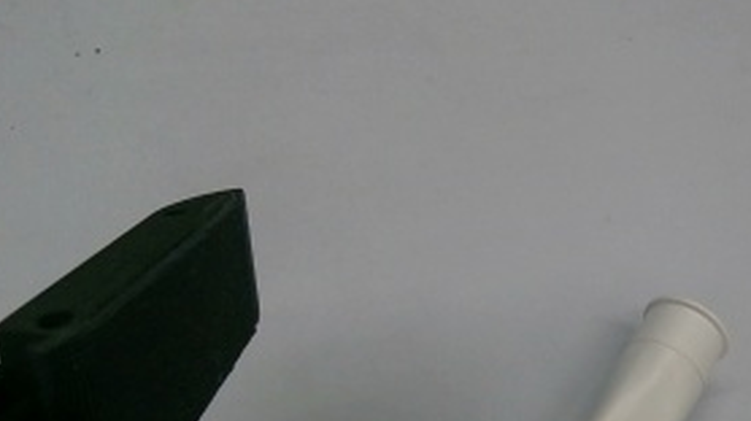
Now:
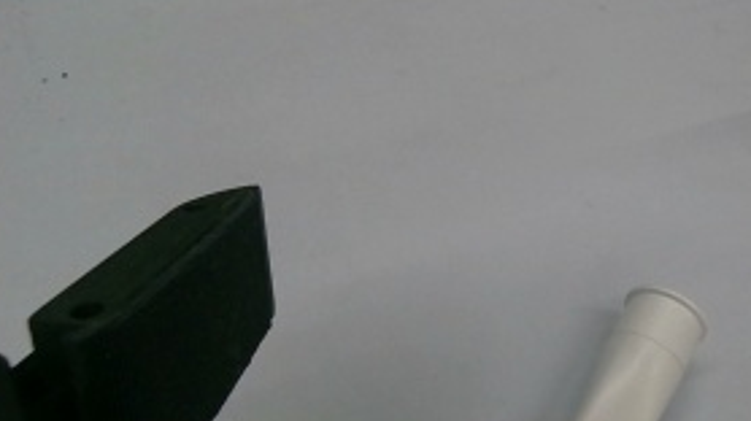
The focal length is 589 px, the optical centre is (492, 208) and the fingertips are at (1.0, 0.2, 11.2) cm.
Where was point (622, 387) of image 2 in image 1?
[641, 393]
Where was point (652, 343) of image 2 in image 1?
[674, 353]
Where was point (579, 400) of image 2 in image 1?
[594, 406]
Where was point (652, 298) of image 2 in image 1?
[673, 308]
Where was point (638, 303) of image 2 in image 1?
[659, 313]
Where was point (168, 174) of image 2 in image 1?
[189, 158]
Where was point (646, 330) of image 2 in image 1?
[668, 339]
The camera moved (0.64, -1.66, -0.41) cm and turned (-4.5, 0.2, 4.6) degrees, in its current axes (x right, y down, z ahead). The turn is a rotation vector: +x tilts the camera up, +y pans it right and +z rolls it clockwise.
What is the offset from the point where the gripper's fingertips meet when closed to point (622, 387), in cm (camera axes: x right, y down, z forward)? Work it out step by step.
Same point in image 1: (641, 393)
Lens distortion: small
With the camera's turn undone = (641, 393) rotated by (4.5, -0.2, -4.6) degrees = (648, 331)
Shift in y = 331 - 387 = -56 px
Pixels from centre = 331 - 208 = 123 px
Depth = (focal length × move down - pixels from centre × move ahead) / shift = (589 × (-1.66) - 123 × (-0.41)) / (-56) = (-977.74 - (-50.43)) / (-56) = -927.31 / (-56) = 16.6 cm
Right of the camera = (x - centre x) × depth / focal length = (622 - 492) × 16.6 / 589 = 3.7 cm
Down from the camera = (y - centre y) × depth / focal length = (387 - 208) × 16.6 / 589 = 5.0 cm
Offset = (right, down, depth) - fingertips = (3.7, 5.0, 16.6) - (1.0, 0.2, 11.2) = (2.7, 4.8, 5.4) cm
Between the fingers? no
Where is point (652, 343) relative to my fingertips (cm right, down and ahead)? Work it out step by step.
Same point in image 1: (674, 353)
Lens distortion: small
With the camera's turn undone = (674, 353) rotated by (4.5, -0.2, -4.6) degrees = (678, 290)
Shift in y = 290 - 343 = -53 px
Pixels from centre = 290 - 208 = 82 px
Depth = (focal length × move down - pixels from centre × move ahead) / shift = (589 × (-1.66) - 82 × (-0.41)) / (-53) = (-977.74 - (-33.62)) / (-53) = -944.12 / (-53) = 17.8 cm
Right of the camera = (x - centre x) × depth / focal length = (652 - 492) × 17.8 / 589 = 4.8 cm
Down from the camera = (y - centre y) × depth / focal length = (343 - 208) × 17.8 / 589 = 4.1 cm
Offset = (right, down, depth) - fingertips = (4.8, 4.1, 17.8) - (1.0, 0.2, 11.2) = (3.8, 3.9, 6.6) cm
Between the fingers? no
